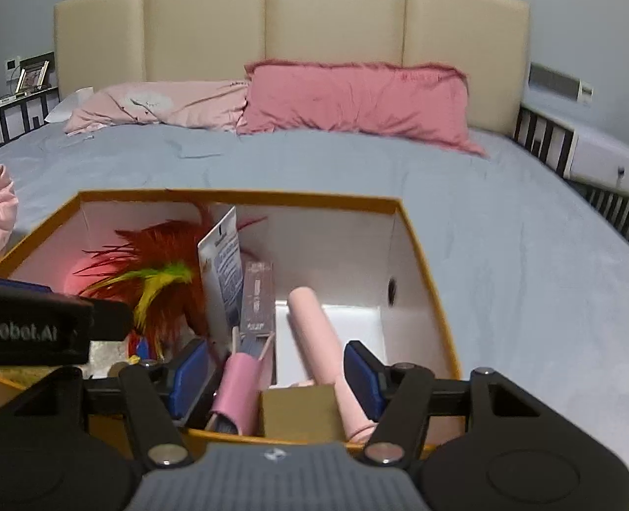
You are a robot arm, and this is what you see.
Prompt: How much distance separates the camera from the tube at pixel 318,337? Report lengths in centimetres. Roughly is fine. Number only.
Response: 27

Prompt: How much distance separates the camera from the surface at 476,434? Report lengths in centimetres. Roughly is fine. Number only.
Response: 6

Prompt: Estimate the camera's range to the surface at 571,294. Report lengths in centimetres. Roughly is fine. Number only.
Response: 41

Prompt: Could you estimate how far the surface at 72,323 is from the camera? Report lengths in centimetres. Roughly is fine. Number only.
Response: 9

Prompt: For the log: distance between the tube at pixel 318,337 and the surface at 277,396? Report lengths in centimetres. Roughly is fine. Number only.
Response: 8

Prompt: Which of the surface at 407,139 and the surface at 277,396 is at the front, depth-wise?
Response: surface at 277,396

